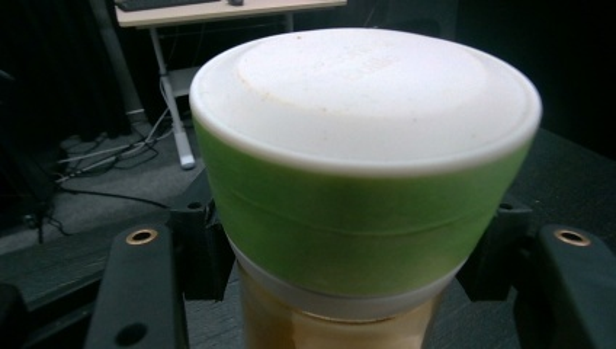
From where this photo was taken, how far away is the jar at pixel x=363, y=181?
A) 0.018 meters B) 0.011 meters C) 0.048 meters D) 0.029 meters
C) 0.048 meters
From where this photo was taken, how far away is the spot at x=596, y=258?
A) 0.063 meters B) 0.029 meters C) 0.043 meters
A) 0.063 meters
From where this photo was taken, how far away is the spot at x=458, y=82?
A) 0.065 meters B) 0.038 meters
A) 0.065 meters
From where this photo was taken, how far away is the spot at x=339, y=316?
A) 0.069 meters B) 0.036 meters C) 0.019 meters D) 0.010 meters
A) 0.069 meters
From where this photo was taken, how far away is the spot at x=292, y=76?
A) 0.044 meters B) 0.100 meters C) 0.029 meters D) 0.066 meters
D) 0.066 meters
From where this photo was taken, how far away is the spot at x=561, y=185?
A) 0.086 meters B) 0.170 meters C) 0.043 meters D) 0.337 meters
D) 0.337 meters
